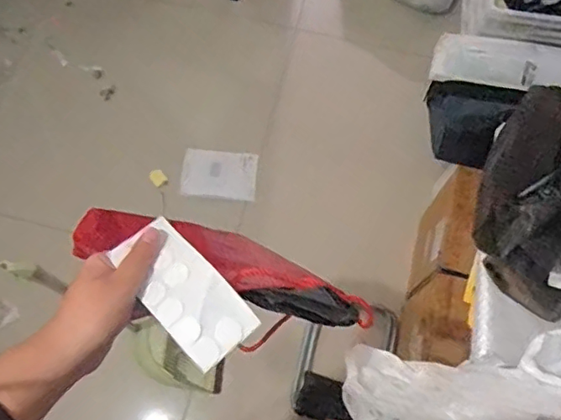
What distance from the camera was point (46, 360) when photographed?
1.270ft

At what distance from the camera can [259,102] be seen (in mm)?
2037

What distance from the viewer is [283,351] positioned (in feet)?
4.67

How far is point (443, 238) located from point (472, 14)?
58.7 cm

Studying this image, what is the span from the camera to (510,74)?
113.7cm

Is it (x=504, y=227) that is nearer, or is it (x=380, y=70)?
(x=504, y=227)

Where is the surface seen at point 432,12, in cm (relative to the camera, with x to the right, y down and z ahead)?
(48.2, -62.5, 175.5)

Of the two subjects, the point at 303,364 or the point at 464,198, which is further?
the point at 303,364

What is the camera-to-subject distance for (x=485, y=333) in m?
0.86

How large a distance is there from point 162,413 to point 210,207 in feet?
1.85

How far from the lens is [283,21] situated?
1934mm

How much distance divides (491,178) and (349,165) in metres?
0.89

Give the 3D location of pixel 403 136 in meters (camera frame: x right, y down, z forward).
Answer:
(0.400, -0.239, 1.805)

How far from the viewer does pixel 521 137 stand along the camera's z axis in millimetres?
923

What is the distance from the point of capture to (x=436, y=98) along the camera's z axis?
4.125ft

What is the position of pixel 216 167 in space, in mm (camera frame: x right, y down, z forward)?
(-181, -119, 1563)

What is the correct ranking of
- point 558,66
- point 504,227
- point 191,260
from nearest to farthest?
point 191,260 < point 504,227 < point 558,66

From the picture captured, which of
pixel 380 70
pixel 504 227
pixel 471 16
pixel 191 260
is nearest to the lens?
pixel 191 260

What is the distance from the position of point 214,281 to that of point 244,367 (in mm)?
1056

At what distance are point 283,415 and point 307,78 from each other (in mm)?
1006

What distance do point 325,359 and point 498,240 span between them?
0.64 meters

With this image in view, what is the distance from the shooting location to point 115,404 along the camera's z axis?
1376 millimetres

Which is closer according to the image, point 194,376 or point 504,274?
point 504,274
